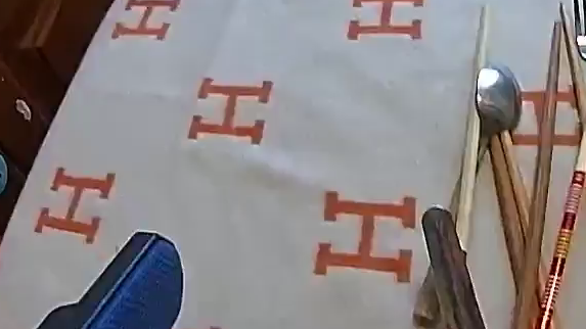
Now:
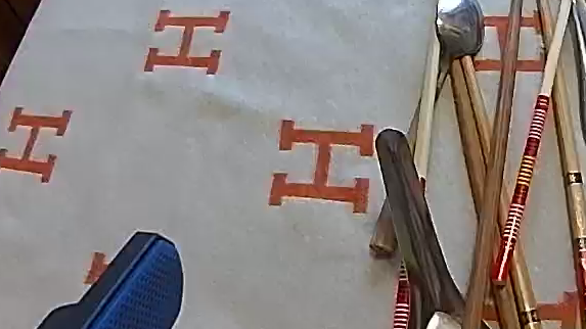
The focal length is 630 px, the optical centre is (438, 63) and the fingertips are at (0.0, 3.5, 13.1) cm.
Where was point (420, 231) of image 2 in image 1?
[462, 300]
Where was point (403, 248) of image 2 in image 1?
[445, 317]
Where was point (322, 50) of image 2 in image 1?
[365, 123]
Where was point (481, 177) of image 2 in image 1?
[519, 249]
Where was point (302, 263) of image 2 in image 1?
out of view
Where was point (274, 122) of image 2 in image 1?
[319, 193]
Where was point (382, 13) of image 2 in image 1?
[423, 87]
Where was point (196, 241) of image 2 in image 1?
[243, 307]
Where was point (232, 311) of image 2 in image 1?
out of view
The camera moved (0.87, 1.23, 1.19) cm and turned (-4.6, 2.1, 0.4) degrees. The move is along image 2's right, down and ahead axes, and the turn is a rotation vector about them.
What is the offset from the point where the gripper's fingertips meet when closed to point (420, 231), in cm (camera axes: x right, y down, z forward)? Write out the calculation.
Match in image 1: (462, 300)
Lens distortion: too large to triangulate
Estimated depth ≈ 23.7 cm
Right of the camera ≈ -0.7 cm
Down from the camera ≈ 6.5 cm
From the fingertips = (right, down, depth) - fingertips = (-0.7, 6.5, 23.7) - (0.0, 3.5, 13.1) = (-0.7, 3.0, 10.6) cm
Between the fingers? no
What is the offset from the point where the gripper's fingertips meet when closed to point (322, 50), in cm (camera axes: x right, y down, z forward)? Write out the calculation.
Match in image 1: (365, 123)
Lens distortion: small
Corrected for the turn = (365, 123) rotated by (4.6, -2.1, -0.4) degrees = (342, 73)
Disparity in y = 73 - 50 = 23 px
Pixels from centre = 73 - 63 = 10 px
Depth = (focal length · move down - pixels from centre · move ahead) / disparity = (630 · 1.23 - 10 · 1.19) / 23 = (774.9 - 11.9) / 23 = 763 / 23 = 33.2 cm
Right of the camera = (x - centre x) · depth / focal length = (322 - 438) · 33.2 / 630 = -6.1 cm
Down from the camera = (y - centre y) · depth / focal length = (50 - 63) · 33.2 / 630 = -0.7 cm
From the fingertips = (right, down, depth) - fingertips = (-6.1, -0.7, 33.2) - (0.0, 3.5, 13.1) = (-6.1, -4.2, 20.1) cm
Between the fingers? no
